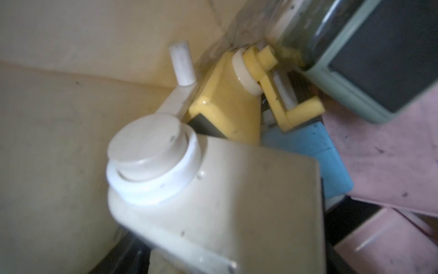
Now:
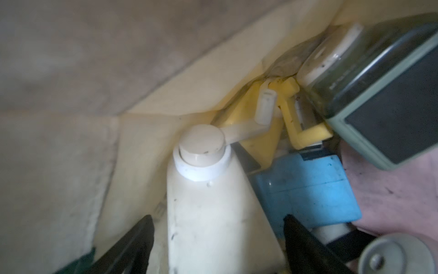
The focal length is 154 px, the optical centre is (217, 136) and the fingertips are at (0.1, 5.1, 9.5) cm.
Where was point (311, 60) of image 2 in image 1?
[279, 8]
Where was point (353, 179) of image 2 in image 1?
[340, 144]
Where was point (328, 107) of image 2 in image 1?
[306, 54]
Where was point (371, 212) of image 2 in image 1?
[363, 178]
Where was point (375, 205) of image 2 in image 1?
[366, 169]
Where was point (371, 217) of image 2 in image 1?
[364, 184]
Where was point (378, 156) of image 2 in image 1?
[372, 107]
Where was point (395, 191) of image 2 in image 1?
[385, 149]
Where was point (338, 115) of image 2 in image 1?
[320, 61]
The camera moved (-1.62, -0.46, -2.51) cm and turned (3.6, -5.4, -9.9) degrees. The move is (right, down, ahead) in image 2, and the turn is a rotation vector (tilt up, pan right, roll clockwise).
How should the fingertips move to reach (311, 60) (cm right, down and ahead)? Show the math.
Match in image 1: (279, 8)
Lens distortion: small
Corrected for the turn = (279, 8) rotated by (-3.6, 5.4, 9.9) degrees = (314, 31)
Shift in y = 31 − 60 = -29 px
Pixels from centre = 31 − 136 = -105 px
Depth = (focal length × move down − pixels from centre × move ahead) ÷ shift = (154 × (-0.46) − (-105) × (-2.51)) ÷ (-29) = (-70.84 − 263.55) ÷ (-29) = -334.39 ÷ (-29) = 11.5 cm
Right of the camera ≈ 7.0 cm
Down from the camera ≈ -5.3 cm
Offset = (right, down, depth) − fingertips = (7.0, -5.3, 11.5) − (0.1, 5.1, 9.5) = (6.9, -10.4, 2.0) cm
Would closing now pinch that exact spot? no
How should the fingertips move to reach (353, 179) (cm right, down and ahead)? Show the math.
Match in image 1: (340, 144)
Lens distortion: small
Corrected for the turn = (340, 144) rotated by (-3.6, 5.4, 9.9) degrees = (363, 179)
Shift in x = 363 − 353 = 10 px
Pixels from centre = 363 − 217 = 146 px
Depth = (focal length × move right − pixels from centre × move ahead) ÷ shift = (154 × (-1.62) − 146 × (-2.51)) ÷ 10 = (-249.48 − (-366.46)) ÷ 10 = 116.98 ÷ 10 = 11.7 cm
Right of the camera ≈ 10.4 cm
Down from the camera ≈ 3.0 cm
Offset = (right, down, depth) − fingertips = (10.4, 3.0, 11.7) − (0.1, 5.1, 9.5) = (10.3, -2.1, 2.2) cm
Would closing now pinch that exact spot? no
